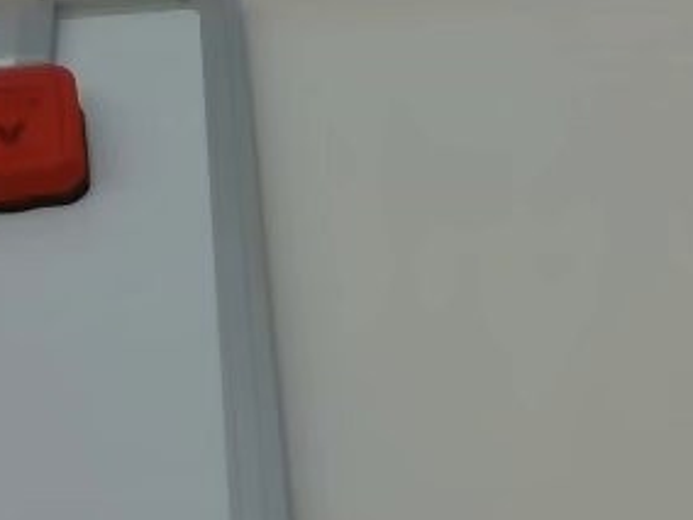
### Is pixel (208,335) in excess of 300 mm from the lens?
Options: Yes | No
Yes

### From the viewpoint of this shot, is pixel (420,150) under 360 mm away?
Options: Yes | No
No

### What depth would a depth sensor at the camera report for pixel (150,272)?
Options: 783 mm | 184 mm | 483 mm | 298 mm
483 mm

### Tell me the distance from the viewpoint to pixel (547,323).
Options: 1190 mm | 472 mm | 749 mm | 297 mm
472 mm

### How far is pixel (113,218) from me, looking through this camera?
Options: 1177 mm | 498 mm | 766 mm
498 mm

### Please tell me the depth of pixel (408,264) as seen from the camera.
Options: 488 mm | 953 mm
488 mm

